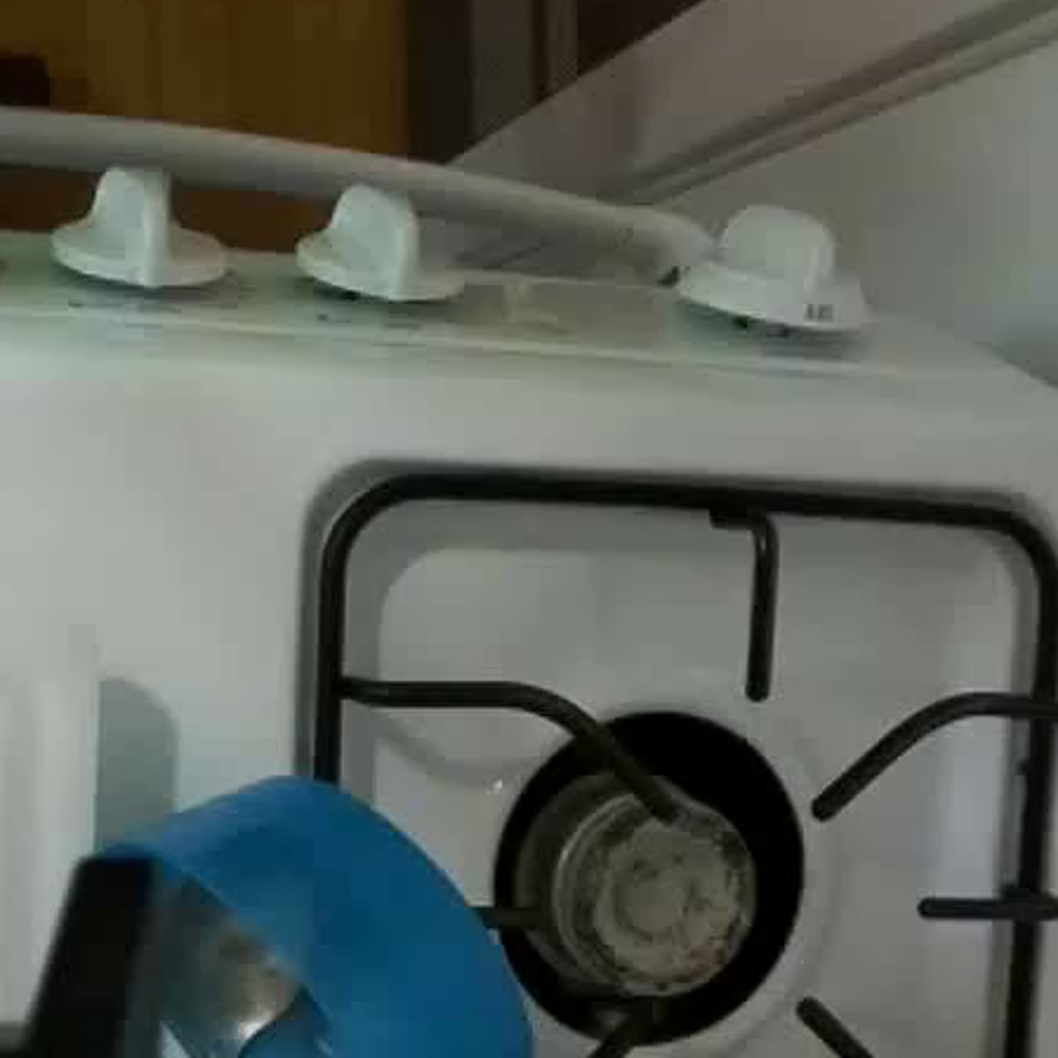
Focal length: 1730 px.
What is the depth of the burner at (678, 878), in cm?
54.1
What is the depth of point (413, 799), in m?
0.492
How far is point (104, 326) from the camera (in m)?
0.451
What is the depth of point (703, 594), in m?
0.499
